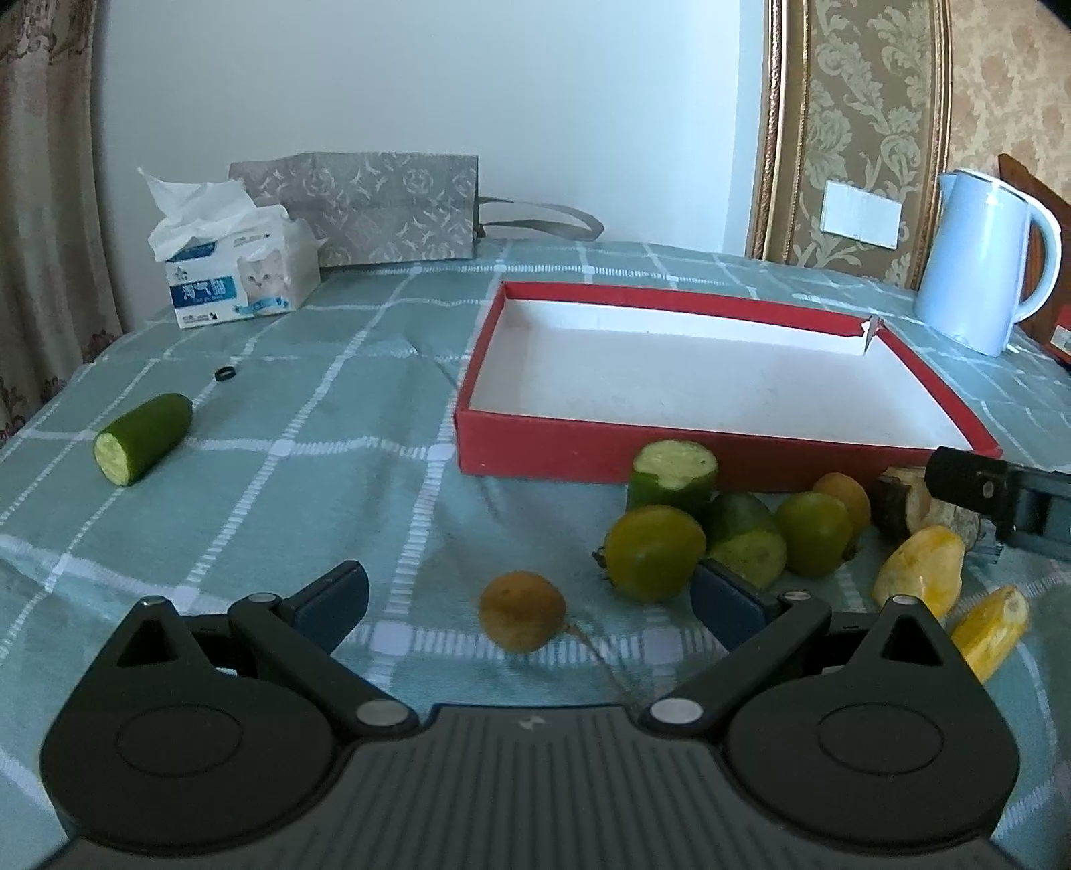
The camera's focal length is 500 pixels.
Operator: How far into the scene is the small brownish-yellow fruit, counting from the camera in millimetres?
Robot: approx. 144 millimetres
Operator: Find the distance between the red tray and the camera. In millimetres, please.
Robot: approx. 211 millimetres
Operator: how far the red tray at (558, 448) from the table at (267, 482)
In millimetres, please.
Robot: approx. 139 millimetres
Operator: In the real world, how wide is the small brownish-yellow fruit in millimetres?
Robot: approx. 26 millimetres
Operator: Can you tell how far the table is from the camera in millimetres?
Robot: approx. 217 millimetres
